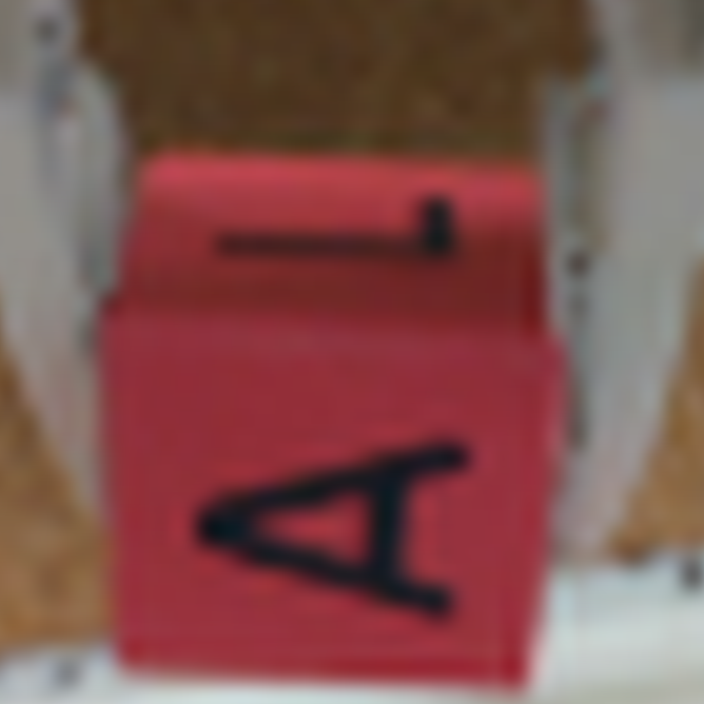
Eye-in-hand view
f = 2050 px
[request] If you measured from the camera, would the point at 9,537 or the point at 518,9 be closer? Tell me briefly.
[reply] It's the point at 9,537.
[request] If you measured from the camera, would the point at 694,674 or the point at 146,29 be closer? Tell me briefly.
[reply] It's the point at 694,674.
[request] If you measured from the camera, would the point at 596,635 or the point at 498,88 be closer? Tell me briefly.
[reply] It's the point at 596,635.
